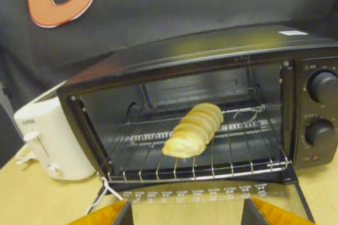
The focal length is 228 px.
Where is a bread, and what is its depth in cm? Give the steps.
Position in the image: (194, 130)
Edge pixels: (179, 123), (210, 142)
Apparent size = √((210 − 179)² + (142 − 123)²) = 36 px
Actual size ≈ 4.6 cm
Distance = focal length × actual size ÷ apparent size = 228 × 4.6 ÷ 36 = 29.1 cm
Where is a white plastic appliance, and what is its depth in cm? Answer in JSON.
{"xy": [51, 136], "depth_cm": 28.5}
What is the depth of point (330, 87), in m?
0.19
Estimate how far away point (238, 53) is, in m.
0.19
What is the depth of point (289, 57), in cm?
18.9
